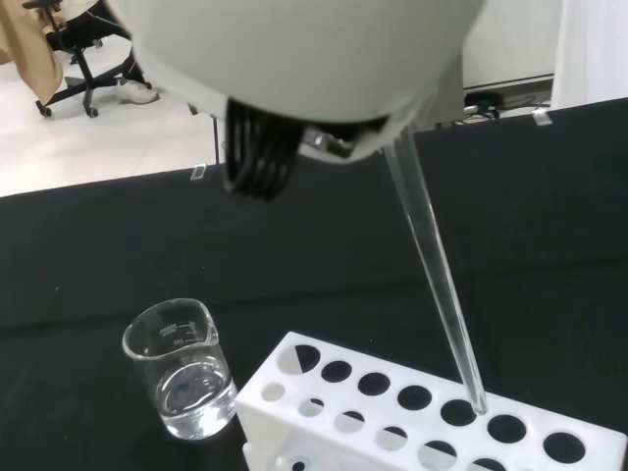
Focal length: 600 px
i need the depth for the surface at 69,142
Use a full sentence.
The range from the camera to the surface at 69,142 is 3206 mm.
If you stretched a string from the surface at 529,278 straight to the surface at 575,280, how long would it be? Use a full sentence.
The distance from the surface at 529,278 to the surface at 575,280 is 41 mm.
What depth does the camera see the surface at 79,290 at? Use a full sentence.
In this image, the depth of the surface at 79,290 is roughly 704 mm.
The surface at 586,271 to the surface at 69,142, how far? Use a full sentence.
The distance from the surface at 586,271 to the surface at 69,142 is 3107 mm.
How far is the surface at 586,271 from me, looking through this camera? Use a full sentence.
Seen from the camera, the surface at 586,271 lies at a depth of 579 mm.
How far do you reckon the surface at 458,78 is from the surface at 79,290? Use a full sentence.
The distance of the surface at 458,78 from the surface at 79,290 is about 1987 mm.
Tell me by how much the surface at 458,78 is farther from the camera than the surface at 575,280. Use a full sentence.
Behind the surface at 575,280, at a greater camera distance, sits the surface at 458,78, by 1799 mm.
Checking: how far is the surface at 107,178 from my camera right now? Use a full sentence.
The distance between the lens and the surface at 107,178 is 2763 mm.
